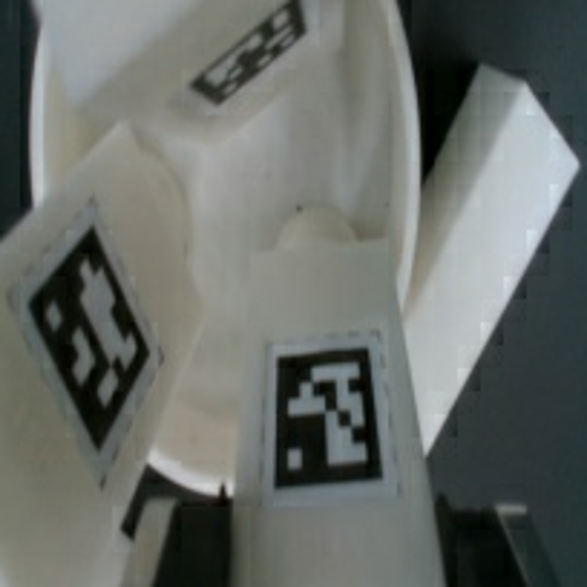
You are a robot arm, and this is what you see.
| est. distance the spot at (338, 165) to the spot at (369, 35) (inches) | 1 |
| the spot at (369, 35) camera range (inches) | 5 |
| nearer to lens (the spot at (338, 165) / the spot at (562, 389)) | spot at (338, 165) |
